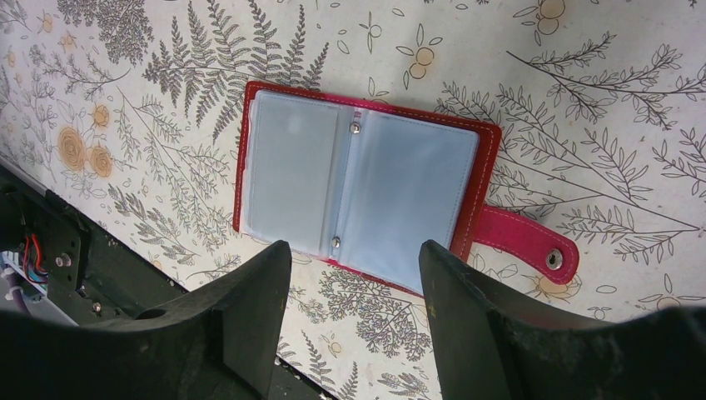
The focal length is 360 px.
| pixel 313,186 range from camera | 8.6 in |
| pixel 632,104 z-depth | 6.3 in |
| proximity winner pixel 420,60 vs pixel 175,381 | Pixel 175,381 |
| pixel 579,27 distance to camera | 6.3 in |
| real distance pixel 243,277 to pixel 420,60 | 5.8 in |
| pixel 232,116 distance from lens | 9.7 in |
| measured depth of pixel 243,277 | 4.0 in |
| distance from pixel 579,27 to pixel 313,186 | 6.1 in |
